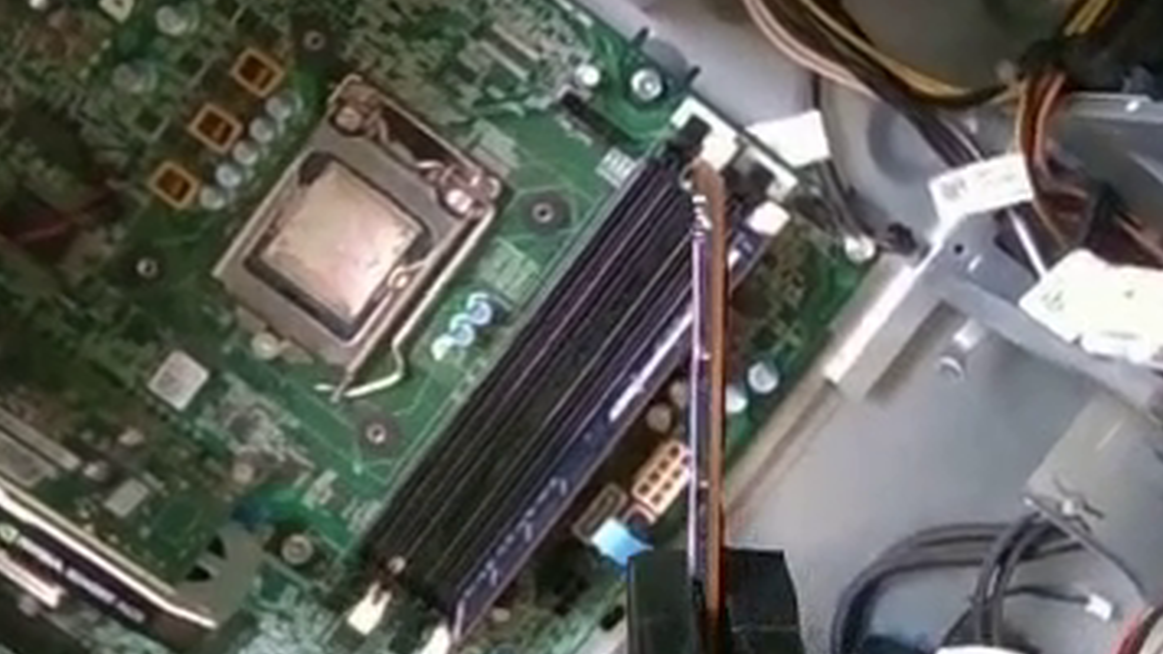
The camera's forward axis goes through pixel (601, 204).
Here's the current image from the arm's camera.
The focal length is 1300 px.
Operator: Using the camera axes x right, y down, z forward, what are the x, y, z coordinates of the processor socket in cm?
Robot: (-5.8, 0.1, 33.9)
